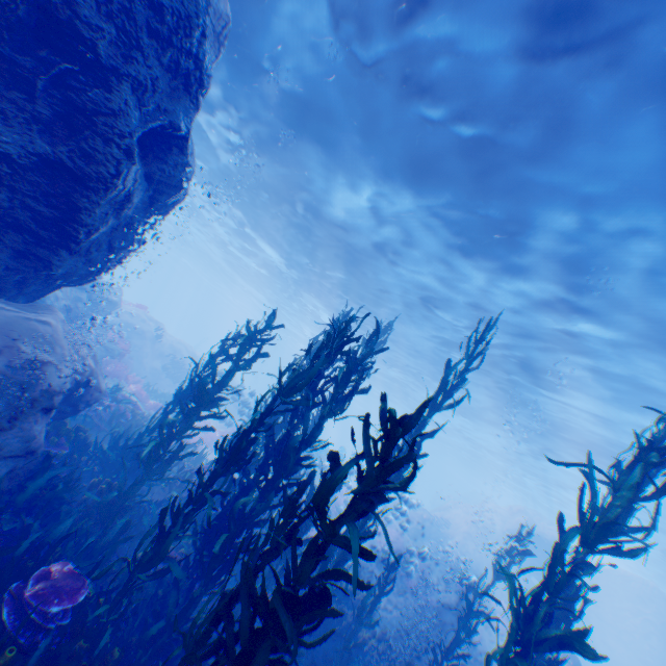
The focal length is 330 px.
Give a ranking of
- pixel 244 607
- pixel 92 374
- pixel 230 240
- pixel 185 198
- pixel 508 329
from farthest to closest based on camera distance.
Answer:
pixel 230 240 > pixel 508 329 > pixel 185 198 > pixel 92 374 > pixel 244 607

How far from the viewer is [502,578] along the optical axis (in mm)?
7734

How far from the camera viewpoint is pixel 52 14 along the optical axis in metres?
4.51

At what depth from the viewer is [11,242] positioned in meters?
5.88

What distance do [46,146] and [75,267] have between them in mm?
2342

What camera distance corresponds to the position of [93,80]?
5.20 metres

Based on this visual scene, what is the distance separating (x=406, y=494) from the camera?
13.6 m

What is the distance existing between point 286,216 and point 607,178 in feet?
49.5

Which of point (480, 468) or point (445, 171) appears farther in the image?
point (480, 468)

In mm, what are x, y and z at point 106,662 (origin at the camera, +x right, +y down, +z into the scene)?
(-2966, 4316, 4363)

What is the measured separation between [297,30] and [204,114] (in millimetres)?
8528

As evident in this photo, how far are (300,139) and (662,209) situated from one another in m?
11.1

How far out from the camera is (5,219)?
5.56 meters

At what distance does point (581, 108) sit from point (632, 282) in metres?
5.04

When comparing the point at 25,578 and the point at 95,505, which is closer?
the point at 25,578

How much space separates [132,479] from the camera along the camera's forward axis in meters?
8.23

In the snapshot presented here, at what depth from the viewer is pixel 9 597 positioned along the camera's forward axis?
4152mm

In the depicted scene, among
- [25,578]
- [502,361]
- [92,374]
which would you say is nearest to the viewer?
[25,578]

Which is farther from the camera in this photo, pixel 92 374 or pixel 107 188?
pixel 92 374

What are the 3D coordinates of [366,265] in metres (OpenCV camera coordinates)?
(1.82, -3.62, 17.97)

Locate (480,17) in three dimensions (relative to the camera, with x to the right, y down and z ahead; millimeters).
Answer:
(2828, -6065, 6395)

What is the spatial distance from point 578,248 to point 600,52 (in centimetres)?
472

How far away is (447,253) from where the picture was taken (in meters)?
12.8
